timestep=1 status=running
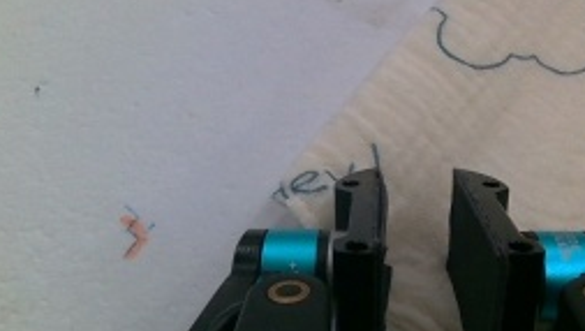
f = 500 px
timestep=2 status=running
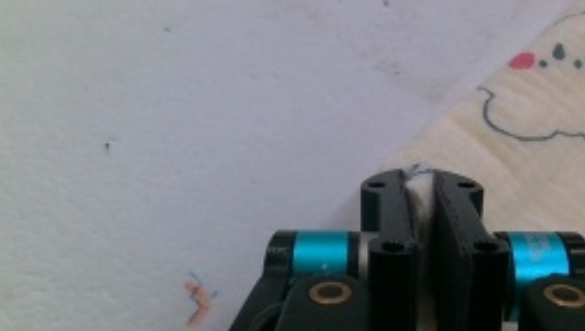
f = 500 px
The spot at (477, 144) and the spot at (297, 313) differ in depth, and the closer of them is the spot at (297, 313).
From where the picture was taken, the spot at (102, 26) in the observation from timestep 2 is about 7 inches away.
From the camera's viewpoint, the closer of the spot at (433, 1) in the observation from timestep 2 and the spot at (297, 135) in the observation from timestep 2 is the spot at (297, 135) in the observation from timestep 2.
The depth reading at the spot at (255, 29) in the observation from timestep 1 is 6 inches.
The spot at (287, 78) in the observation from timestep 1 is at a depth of 6 inches.
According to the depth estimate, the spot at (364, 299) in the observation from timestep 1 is 3 inches from the camera.
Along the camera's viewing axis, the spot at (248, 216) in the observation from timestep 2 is 5 inches out.
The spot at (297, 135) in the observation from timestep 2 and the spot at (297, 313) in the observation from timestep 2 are 4 inches apart.
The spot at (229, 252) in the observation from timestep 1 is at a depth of 5 inches.
